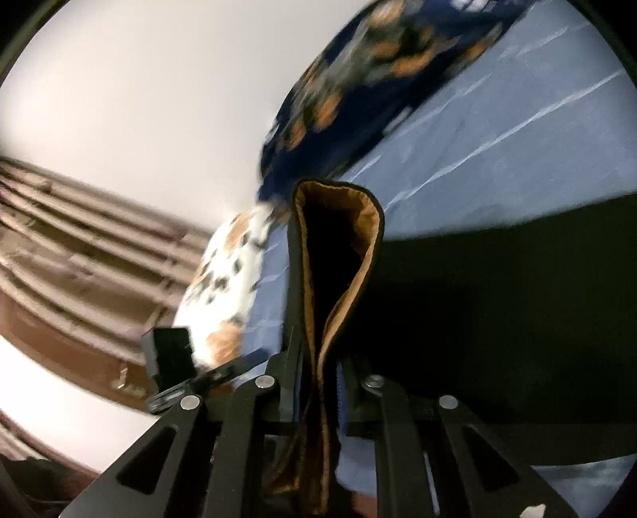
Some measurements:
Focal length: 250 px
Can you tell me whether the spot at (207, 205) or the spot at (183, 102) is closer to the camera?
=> the spot at (183, 102)
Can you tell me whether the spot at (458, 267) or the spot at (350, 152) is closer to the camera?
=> the spot at (458, 267)
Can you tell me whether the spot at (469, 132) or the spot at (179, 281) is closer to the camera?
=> the spot at (469, 132)
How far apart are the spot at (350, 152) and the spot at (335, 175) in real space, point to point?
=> 6.7 cm
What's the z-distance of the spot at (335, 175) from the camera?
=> 46.8 cm
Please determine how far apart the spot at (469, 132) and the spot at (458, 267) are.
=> 17.0 cm
